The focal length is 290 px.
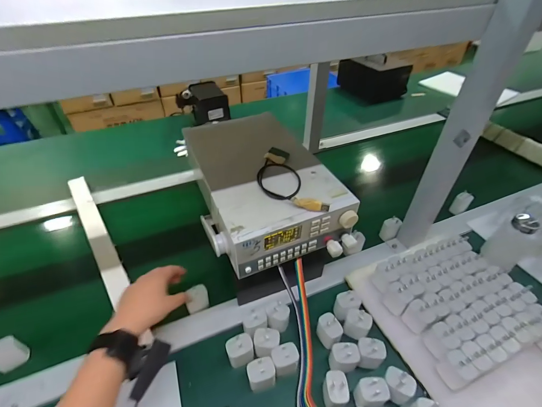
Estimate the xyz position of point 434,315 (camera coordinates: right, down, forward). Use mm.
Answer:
(267, 183, 467)

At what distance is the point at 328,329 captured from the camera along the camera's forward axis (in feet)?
1.51

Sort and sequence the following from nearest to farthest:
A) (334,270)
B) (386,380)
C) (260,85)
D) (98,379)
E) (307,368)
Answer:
(98,379)
(386,380)
(307,368)
(334,270)
(260,85)

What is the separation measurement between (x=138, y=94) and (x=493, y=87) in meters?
2.19

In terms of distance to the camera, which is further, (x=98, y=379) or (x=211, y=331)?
(x=211, y=331)

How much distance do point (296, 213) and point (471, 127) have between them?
0.977 ft

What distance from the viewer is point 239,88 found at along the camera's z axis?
7.340 feet

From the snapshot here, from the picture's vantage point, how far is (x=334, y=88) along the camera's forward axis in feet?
4.26

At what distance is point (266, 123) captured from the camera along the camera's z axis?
581 mm

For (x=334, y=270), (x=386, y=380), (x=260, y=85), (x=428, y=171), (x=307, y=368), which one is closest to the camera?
(x=386, y=380)

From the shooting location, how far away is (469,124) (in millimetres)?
437

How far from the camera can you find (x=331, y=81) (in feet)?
4.66

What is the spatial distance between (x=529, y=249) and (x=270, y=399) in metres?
0.56

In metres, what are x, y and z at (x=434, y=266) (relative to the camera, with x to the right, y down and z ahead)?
(0.305, 0.118, 0.535)

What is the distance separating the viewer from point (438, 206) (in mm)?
566

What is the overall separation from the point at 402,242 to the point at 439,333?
0.24 metres

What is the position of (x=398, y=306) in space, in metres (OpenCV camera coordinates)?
(0.226, 0.183, 0.508)

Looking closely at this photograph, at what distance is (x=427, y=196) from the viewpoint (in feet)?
1.78

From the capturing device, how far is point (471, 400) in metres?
0.44

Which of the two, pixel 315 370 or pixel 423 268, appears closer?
pixel 315 370

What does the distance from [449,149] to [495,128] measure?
71.4cm

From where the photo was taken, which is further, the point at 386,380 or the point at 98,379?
the point at 386,380

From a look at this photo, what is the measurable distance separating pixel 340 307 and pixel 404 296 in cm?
10.9
